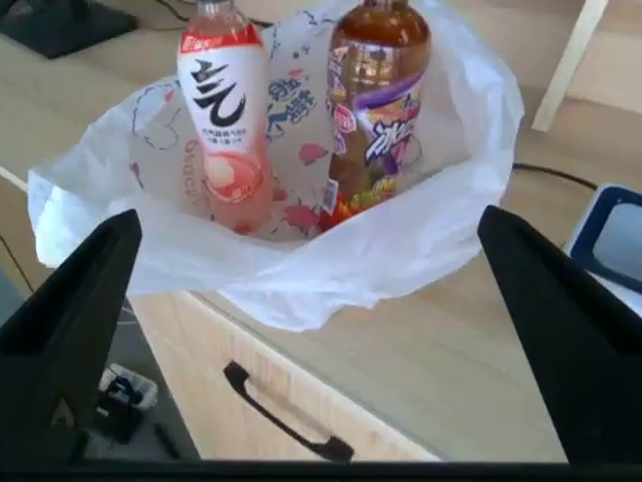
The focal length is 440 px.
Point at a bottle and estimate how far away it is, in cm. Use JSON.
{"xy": [381, 34], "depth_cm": 24.5}
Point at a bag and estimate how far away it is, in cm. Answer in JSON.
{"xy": [292, 272], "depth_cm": 28.1}
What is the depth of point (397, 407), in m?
0.292
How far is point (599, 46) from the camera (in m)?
0.492
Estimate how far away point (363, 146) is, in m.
0.292
